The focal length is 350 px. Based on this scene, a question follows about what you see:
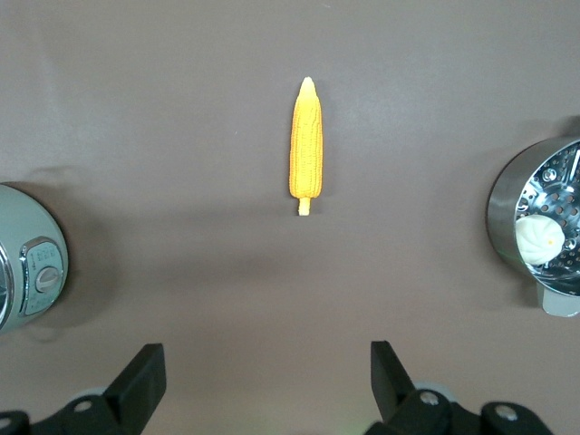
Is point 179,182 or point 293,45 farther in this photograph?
point 179,182

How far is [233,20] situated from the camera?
0.535 meters

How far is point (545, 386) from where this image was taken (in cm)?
62.5

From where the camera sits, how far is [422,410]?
99 mm

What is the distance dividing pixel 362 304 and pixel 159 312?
0.365m

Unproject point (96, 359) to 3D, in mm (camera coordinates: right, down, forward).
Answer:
(-371, 266, 659)

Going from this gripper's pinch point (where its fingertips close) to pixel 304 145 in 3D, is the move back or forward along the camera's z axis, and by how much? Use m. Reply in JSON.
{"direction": "forward", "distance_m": 0.365}

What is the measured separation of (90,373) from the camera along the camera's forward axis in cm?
66.5

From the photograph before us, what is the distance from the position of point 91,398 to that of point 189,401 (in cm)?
64.3

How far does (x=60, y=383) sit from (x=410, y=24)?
0.890 meters

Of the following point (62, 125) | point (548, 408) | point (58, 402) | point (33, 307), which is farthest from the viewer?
point (58, 402)

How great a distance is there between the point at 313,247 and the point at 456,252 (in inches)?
9.48

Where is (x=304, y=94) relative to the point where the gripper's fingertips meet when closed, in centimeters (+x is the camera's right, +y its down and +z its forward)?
(3.0, -24.7, 36.4)

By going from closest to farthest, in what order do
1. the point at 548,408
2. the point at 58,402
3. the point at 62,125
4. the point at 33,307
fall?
the point at 33,307 → the point at 62,125 → the point at 548,408 → the point at 58,402

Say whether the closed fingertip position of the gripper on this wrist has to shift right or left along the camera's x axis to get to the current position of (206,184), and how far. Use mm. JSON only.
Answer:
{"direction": "left", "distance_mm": 133}

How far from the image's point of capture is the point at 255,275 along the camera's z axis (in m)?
0.612

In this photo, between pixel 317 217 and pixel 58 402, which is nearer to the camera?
pixel 317 217

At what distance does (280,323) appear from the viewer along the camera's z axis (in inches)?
24.67

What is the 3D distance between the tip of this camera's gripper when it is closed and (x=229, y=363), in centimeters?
53.7

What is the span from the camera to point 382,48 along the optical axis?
53.3cm

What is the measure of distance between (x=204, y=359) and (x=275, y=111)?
46.1 centimetres

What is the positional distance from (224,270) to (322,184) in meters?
0.226

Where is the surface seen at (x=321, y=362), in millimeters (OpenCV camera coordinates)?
(53, 261, 637)

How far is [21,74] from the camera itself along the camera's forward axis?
56.5cm

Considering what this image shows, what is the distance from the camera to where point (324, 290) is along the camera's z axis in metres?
0.611

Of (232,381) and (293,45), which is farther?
(232,381)

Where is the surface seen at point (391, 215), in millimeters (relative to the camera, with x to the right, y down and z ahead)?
(163, -6, 581)
